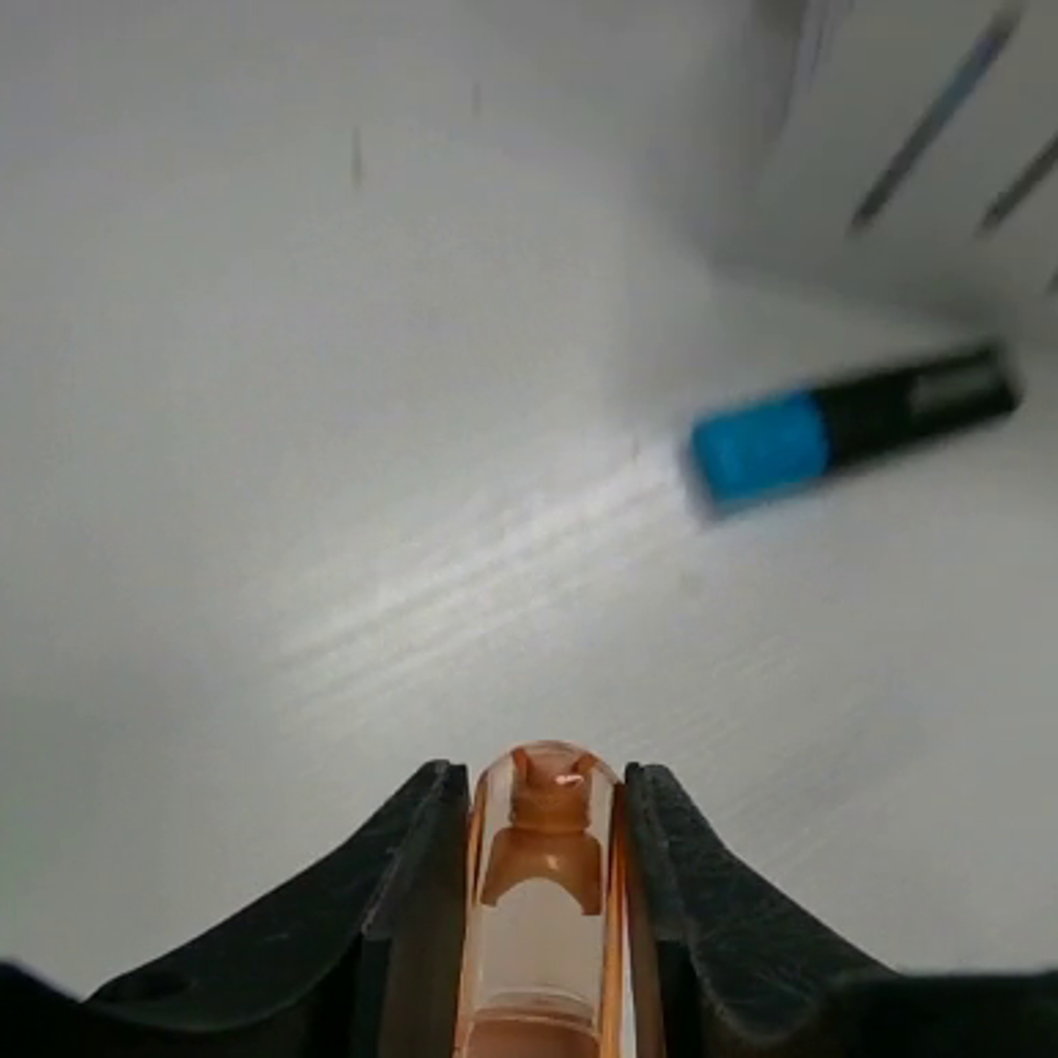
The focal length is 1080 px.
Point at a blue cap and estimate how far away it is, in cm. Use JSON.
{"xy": [755, 448], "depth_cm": 29.7}
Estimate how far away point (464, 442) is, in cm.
29.8
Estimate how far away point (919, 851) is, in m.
0.298
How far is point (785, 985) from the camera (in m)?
0.074
